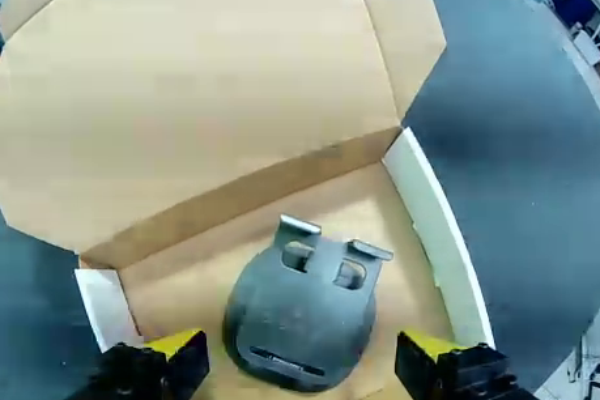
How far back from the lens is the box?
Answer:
13.4 centimeters
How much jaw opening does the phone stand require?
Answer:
7.7 centimeters
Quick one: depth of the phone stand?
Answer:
13.2 centimeters
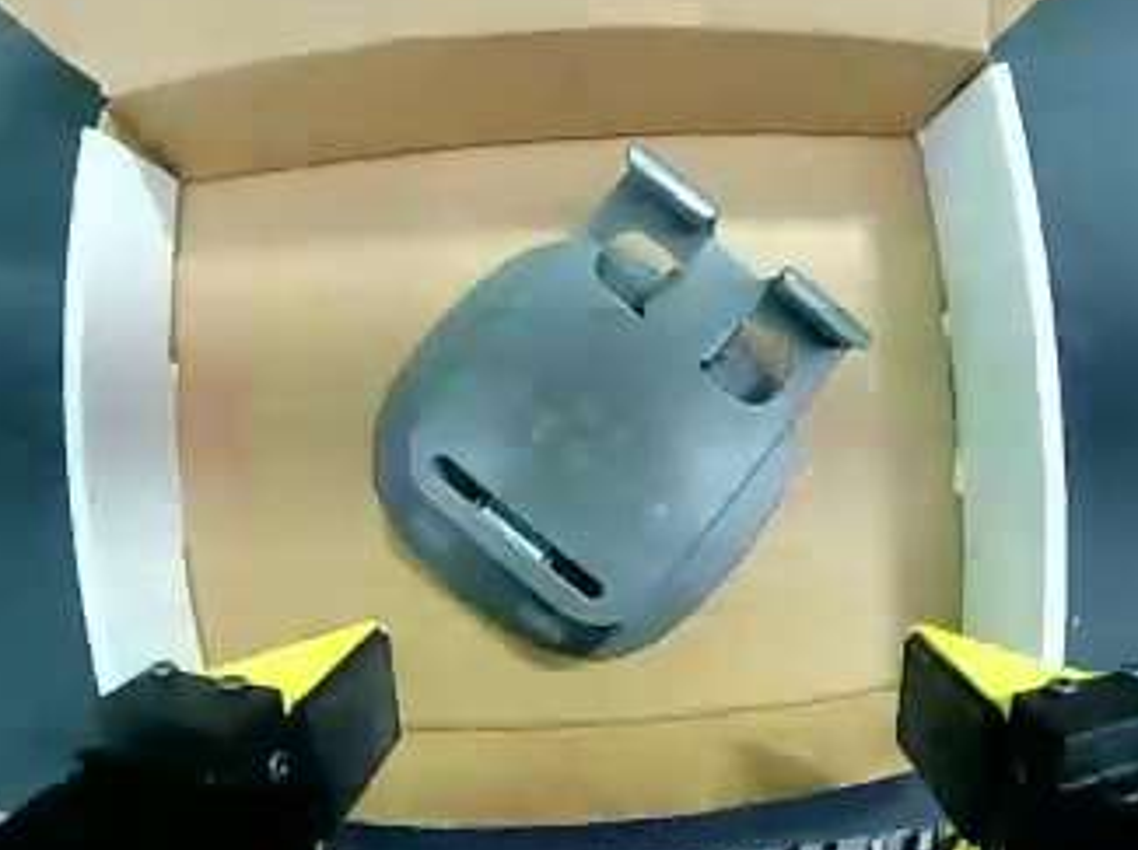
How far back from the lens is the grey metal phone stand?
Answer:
13.8 centimeters
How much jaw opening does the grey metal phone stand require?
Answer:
7.6 centimeters
